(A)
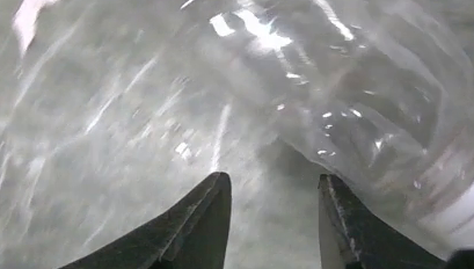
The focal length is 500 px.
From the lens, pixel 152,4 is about 17 cm away.
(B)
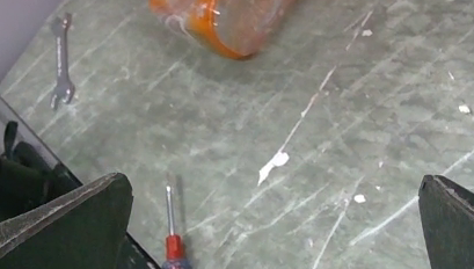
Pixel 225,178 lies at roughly 43 cm from the camera.
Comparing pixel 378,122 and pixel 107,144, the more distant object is pixel 107,144.
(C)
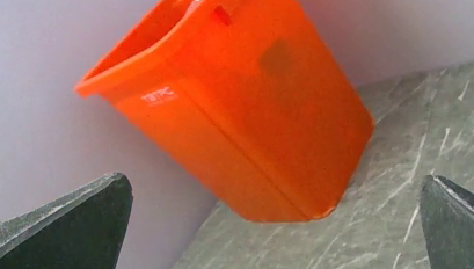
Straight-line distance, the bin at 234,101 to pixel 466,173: 33 cm.
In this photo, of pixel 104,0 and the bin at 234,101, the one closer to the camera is the bin at 234,101.
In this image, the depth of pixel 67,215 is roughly 12 cm.
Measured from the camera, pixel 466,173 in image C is 65 cm away.
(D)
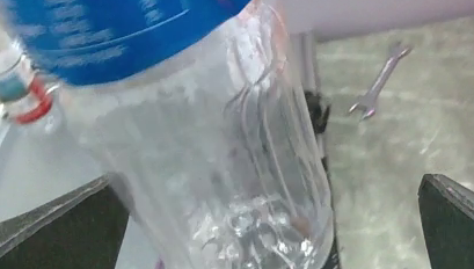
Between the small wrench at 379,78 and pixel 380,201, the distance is 22 cm.
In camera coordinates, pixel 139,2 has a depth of 10 cm.
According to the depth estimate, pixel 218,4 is 10 cm from the camera.
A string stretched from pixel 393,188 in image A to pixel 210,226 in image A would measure 7 cm.
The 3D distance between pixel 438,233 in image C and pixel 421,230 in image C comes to 56 cm.
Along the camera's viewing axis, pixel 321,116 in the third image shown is 80 cm out.
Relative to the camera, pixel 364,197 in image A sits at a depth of 16 cm.
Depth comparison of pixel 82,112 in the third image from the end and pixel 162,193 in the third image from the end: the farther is pixel 82,112 in the third image from the end.
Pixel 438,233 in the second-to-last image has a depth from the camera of 12 cm.
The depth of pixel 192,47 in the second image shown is 53 cm.
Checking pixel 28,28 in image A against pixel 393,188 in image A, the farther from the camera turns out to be pixel 28,28 in image A.
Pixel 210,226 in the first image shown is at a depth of 12 cm.
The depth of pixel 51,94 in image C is 92 cm.
